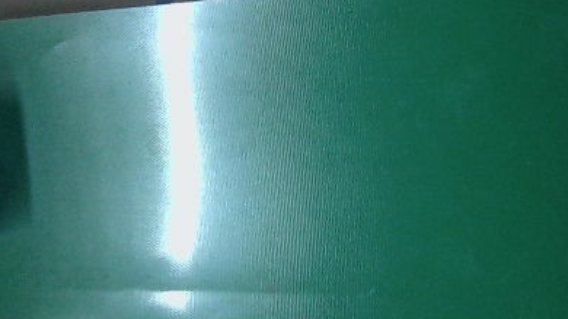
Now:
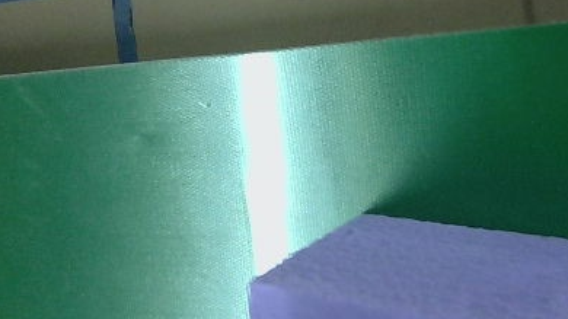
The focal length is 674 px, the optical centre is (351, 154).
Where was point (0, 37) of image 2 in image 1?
out of view
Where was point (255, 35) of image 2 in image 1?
out of view
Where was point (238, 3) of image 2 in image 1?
out of view
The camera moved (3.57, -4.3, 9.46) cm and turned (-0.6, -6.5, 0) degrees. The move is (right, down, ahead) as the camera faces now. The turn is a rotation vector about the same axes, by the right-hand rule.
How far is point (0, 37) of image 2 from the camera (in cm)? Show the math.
Same point in image 1: out of view, so can't triangulate
Estimated depth ≈ 31.2 cm
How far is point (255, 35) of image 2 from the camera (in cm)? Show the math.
Same point in image 1: out of view, so can't triangulate
Estimated depth ≈ 26.3 cm
